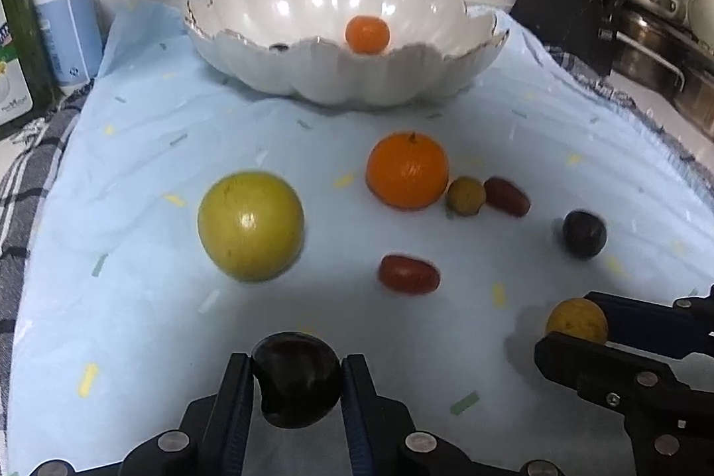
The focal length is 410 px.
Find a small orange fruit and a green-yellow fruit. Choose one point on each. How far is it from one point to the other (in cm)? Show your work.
Small orange fruit: pixel (406, 163), depth ~ 20.5 cm
Green-yellow fruit: pixel (251, 217), depth ~ 16.4 cm
Offset in the image plane ~ 8.3 cm
Depth offset = 20.5 - 16.4 = 4.1 cm
Total distance = sqrt(offset in the image plane**2 + depth offset**2) = sqrt(8.3**2 + 4.1**2) = 9.3 cm
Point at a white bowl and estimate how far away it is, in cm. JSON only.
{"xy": [284, 22], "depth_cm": 39.4}
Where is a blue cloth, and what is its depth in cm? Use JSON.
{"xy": [129, 325], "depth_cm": 17.1}
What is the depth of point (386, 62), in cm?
22.7
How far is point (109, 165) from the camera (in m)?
0.250
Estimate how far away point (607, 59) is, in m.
0.404
